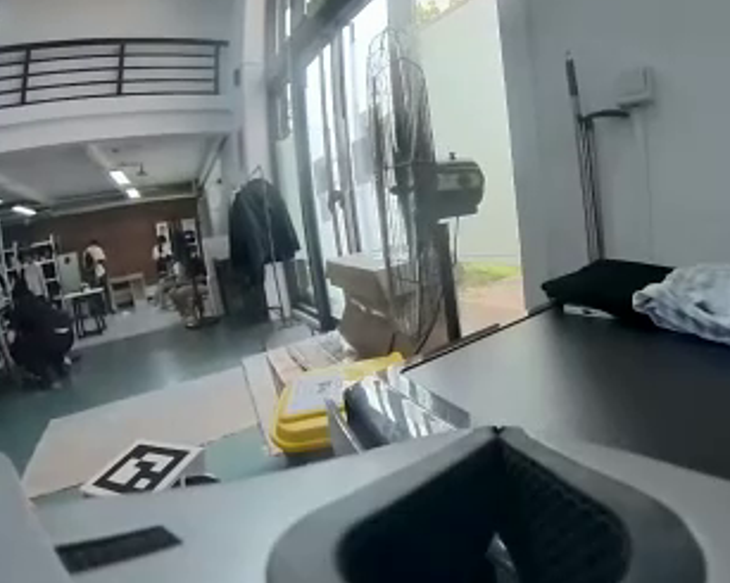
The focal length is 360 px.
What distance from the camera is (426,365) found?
362 millimetres

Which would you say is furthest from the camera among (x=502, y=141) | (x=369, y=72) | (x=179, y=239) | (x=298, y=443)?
(x=179, y=239)

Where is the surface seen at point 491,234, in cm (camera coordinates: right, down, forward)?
(56.4, -26.1, 155.7)

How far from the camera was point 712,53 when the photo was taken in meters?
0.390

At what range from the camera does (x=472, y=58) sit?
1415mm

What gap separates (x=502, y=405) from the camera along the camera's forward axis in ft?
0.836

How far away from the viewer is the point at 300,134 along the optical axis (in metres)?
3.459

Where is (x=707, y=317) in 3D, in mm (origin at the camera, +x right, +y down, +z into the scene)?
(294, 32, 221)

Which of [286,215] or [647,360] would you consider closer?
[647,360]

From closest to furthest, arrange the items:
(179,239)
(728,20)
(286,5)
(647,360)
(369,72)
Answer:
(647,360), (728,20), (369,72), (286,5), (179,239)

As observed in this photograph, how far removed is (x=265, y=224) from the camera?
3575 mm

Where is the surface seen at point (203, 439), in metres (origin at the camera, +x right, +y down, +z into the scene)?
(-0.965, 0.840, 2.109)

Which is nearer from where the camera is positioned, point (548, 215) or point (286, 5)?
point (548, 215)

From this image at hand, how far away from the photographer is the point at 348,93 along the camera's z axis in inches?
100.17

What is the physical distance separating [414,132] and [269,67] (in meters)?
3.255

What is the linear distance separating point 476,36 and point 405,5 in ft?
2.338

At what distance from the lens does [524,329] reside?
0.387 metres

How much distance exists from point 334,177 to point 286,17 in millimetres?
2506

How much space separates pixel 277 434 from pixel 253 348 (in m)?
2.938

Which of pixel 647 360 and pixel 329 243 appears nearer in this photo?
pixel 647 360

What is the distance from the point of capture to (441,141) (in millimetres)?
1744

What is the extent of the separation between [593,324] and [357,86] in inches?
102.67

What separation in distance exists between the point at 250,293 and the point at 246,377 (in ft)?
6.800
